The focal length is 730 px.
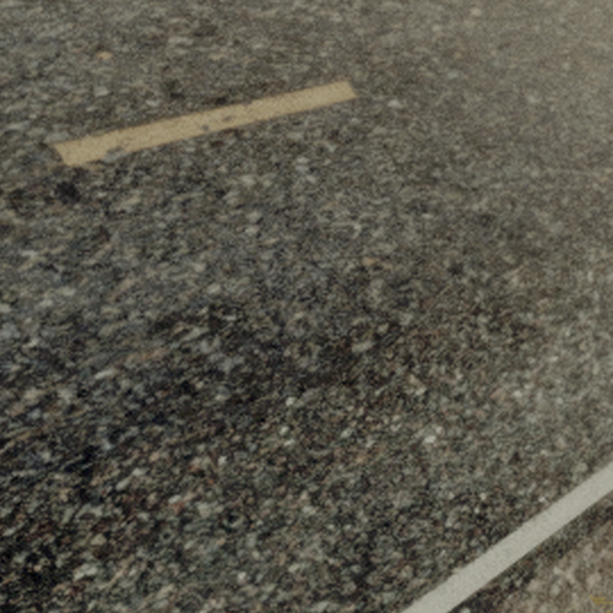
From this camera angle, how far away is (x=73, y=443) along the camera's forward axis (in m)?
4.31

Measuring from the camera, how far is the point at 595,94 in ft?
21.9

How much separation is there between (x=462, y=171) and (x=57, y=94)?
2.93 m

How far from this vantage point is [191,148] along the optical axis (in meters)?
5.35

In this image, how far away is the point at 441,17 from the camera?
6622 mm

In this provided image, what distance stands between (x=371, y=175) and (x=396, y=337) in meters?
1.33

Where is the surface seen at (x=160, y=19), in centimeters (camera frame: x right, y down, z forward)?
(-100, -210, 583)

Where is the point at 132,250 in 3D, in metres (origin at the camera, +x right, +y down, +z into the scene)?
(-1.03, -0.33, 4.90)

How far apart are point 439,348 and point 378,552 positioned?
4.91 feet

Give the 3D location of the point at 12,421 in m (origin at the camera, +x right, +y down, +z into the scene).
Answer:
(-1.54, 0.64, 4.29)

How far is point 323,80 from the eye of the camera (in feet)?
19.4

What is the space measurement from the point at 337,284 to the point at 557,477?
2.08 metres

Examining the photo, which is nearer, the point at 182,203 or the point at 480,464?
the point at 480,464

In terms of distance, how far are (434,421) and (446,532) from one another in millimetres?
747

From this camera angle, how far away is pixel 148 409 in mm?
4472

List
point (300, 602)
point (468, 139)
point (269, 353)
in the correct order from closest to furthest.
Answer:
point (300, 602) → point (269, 353) → point (468, 139)

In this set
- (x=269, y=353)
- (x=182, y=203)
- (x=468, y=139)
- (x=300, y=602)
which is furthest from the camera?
(x=468, y=139)

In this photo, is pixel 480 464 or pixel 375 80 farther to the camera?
pixel 375 80

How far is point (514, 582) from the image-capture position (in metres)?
4.58

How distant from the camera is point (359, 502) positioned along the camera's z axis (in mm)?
4501

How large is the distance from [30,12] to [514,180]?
371cm

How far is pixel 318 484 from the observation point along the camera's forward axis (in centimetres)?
450
